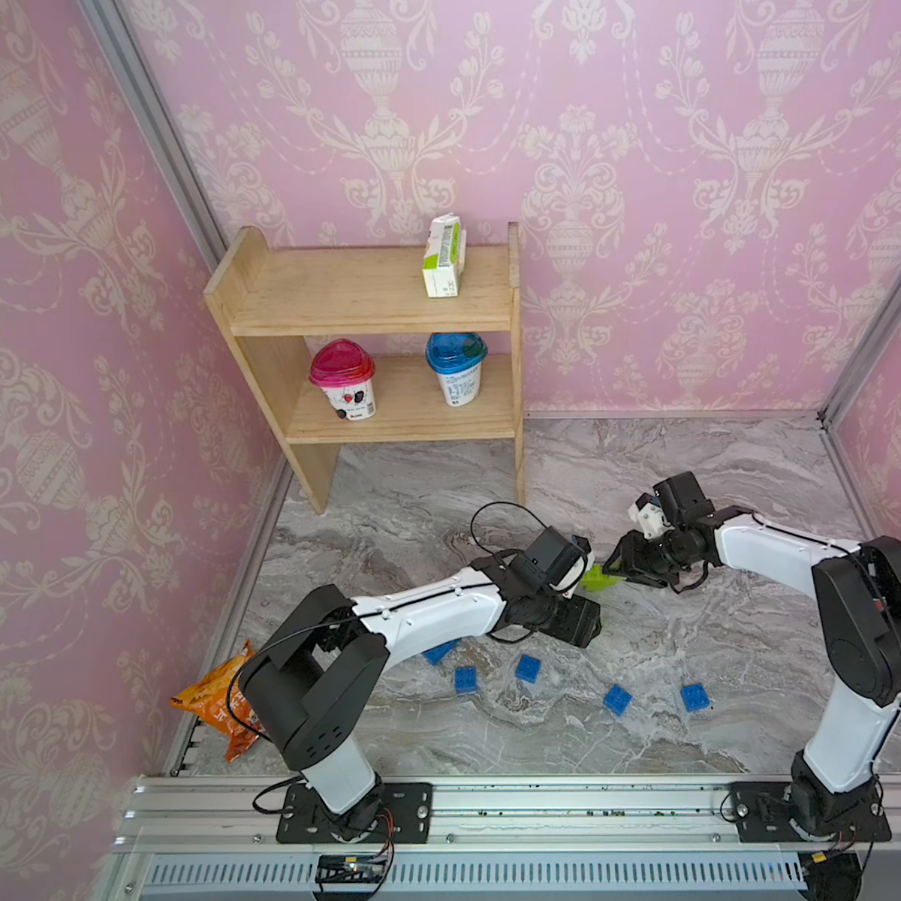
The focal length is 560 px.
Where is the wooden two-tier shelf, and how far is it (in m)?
(254, 282), 0.801 m
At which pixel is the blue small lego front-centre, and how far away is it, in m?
(617, 698), 0.834 m
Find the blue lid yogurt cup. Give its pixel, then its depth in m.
(459, 357), 0.878 m
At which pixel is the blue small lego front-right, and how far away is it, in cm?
(696, 698), 83.5 cm
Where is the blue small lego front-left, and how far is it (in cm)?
(465, 678), 85.5 cm
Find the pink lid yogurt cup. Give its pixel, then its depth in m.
(344, 368), 0.847 m
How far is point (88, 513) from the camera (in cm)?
70.2
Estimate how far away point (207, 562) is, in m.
0.947
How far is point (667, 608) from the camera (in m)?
0.946
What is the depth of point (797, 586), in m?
0.589
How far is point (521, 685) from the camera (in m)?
0.863
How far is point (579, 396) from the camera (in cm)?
122.7
